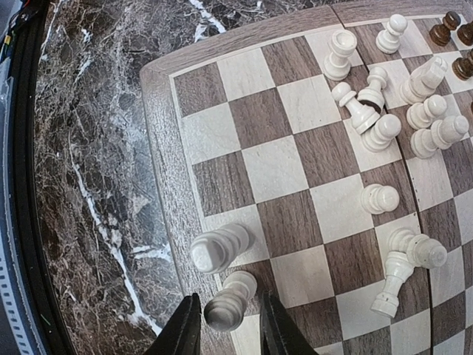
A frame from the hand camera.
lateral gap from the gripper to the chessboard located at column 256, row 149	1.4 centimeters right
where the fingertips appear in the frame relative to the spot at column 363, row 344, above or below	above
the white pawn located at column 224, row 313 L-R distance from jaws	0.2 centimeters left
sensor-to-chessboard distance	13.8 centimeters
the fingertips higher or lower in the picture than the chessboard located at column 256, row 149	lower
